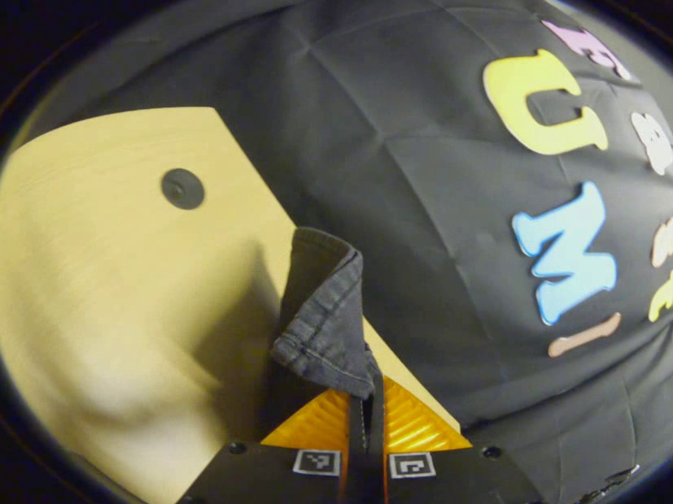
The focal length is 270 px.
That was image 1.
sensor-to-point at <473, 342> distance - 65.0 centimeters
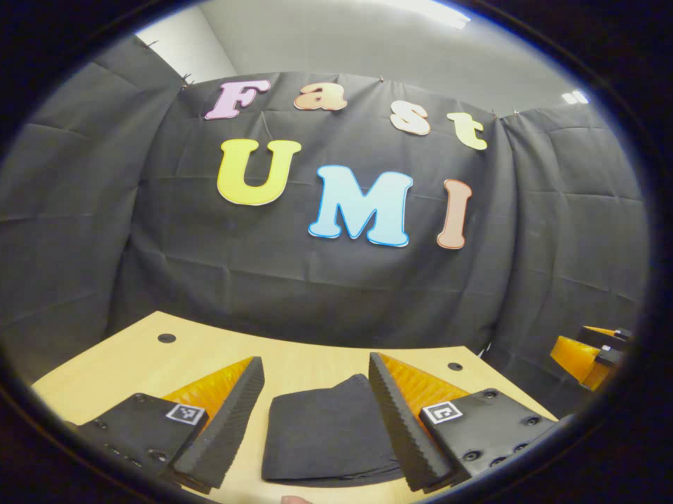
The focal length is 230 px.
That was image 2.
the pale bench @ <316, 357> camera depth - 61.4 centimeters
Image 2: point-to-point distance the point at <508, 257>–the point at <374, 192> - 70.9 centimeters
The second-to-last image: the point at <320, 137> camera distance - 56.7 centimeters
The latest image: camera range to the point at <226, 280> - 85.3 centimeters
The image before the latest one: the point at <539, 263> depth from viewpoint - 51.1 centimeters
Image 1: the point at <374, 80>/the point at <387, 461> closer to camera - the point at <387, 461>
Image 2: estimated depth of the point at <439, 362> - 58.9 centimeters
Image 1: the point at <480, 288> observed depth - 58.7 centimeters
